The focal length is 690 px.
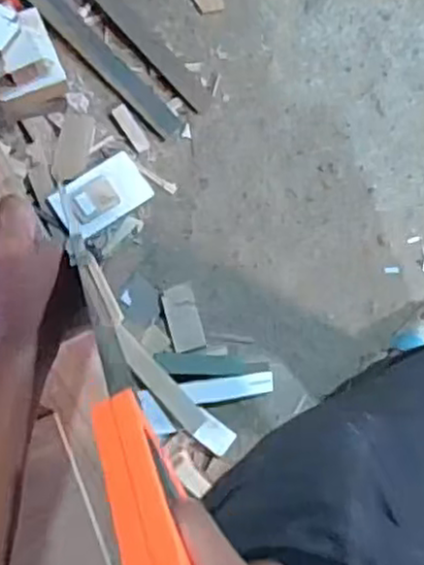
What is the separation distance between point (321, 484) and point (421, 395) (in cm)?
16.0

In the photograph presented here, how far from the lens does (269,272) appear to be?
4.354 feet

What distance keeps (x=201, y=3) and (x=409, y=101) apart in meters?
0.456

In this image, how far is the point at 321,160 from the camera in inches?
52.31

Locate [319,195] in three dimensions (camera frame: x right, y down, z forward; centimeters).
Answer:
(21.0, -17.0, 132.2)

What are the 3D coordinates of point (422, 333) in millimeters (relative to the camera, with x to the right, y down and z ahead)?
(389, 94, 1251)

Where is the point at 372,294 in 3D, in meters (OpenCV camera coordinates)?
(0.313, 0.024, 1.328)

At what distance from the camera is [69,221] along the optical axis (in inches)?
49.46

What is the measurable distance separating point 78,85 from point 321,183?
0.498m

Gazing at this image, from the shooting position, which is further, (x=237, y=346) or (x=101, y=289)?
(x=237, y=346)

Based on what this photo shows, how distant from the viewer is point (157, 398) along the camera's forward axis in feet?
4.088

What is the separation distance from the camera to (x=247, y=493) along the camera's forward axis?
536 millimetres

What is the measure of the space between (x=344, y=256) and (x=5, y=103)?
2.258 feet

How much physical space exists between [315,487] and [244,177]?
35.06 inches

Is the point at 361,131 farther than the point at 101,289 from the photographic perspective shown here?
Yes

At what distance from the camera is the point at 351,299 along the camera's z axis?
1327 mm

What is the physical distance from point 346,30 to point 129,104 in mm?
457

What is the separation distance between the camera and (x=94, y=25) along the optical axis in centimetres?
131.3

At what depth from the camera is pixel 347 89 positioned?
4.366 ft

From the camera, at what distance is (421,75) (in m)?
1.330
